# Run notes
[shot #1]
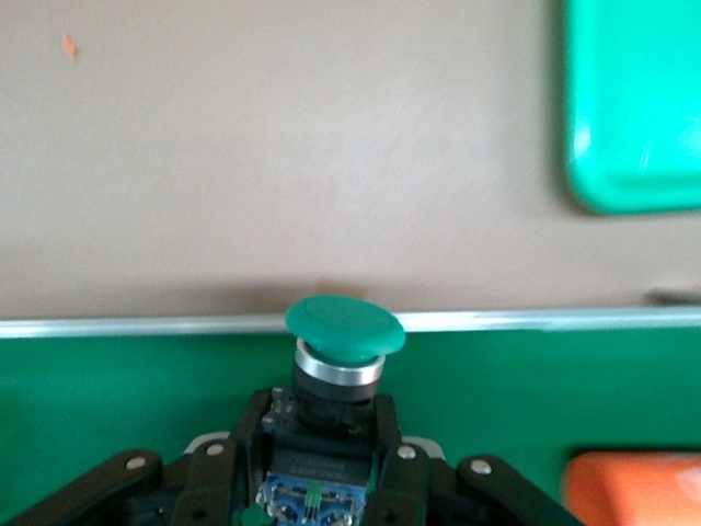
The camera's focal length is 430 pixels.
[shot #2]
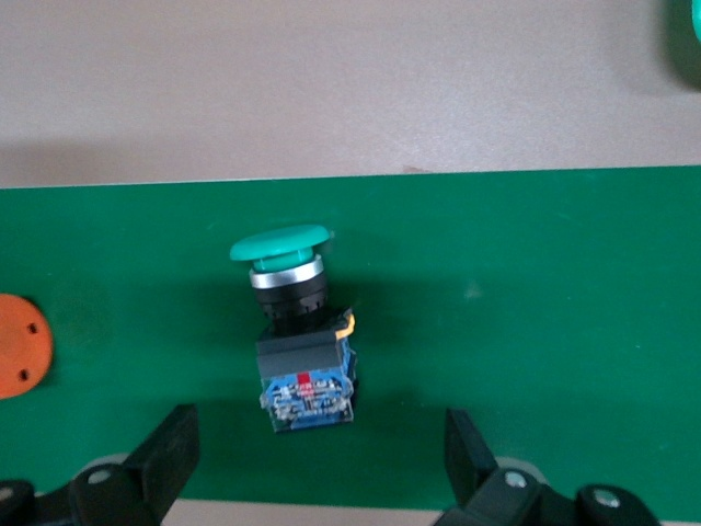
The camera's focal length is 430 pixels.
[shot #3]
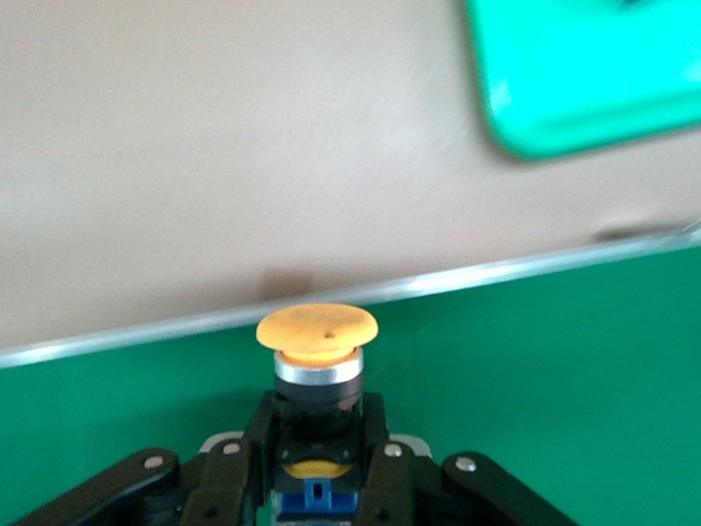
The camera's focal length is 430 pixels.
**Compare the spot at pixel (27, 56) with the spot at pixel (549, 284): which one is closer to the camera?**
The spot at pixel (549, 284).

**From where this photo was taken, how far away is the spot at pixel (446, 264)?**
25 centimetres.

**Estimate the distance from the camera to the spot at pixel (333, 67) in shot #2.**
24 centimetres.

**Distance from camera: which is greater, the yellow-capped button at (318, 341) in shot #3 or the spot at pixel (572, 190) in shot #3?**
The spot at pixel (572, 190) in shot #3.

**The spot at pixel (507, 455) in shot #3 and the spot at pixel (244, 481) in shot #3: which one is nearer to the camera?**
The spot at pixel (244, 481) in shot #3.

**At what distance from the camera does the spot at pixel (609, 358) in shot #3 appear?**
19 centimetres.

